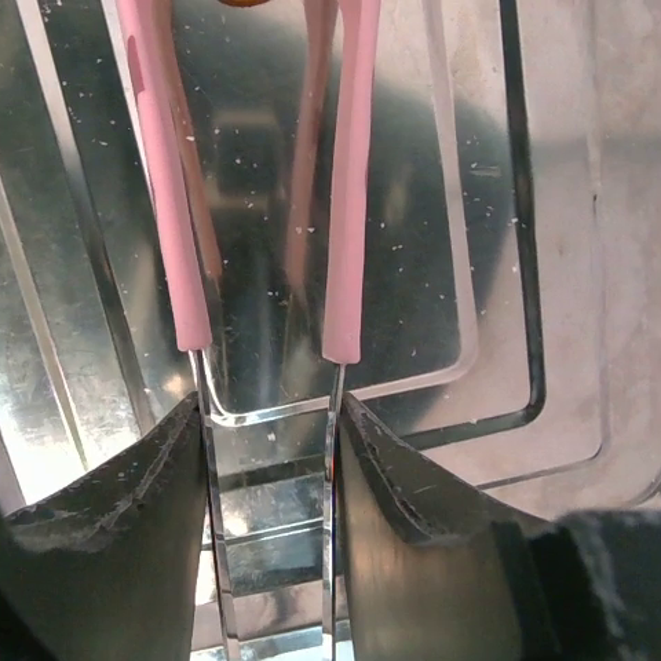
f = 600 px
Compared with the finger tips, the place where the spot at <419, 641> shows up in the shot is lower.
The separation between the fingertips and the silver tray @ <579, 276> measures 111 mm.
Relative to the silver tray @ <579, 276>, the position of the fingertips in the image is lower.
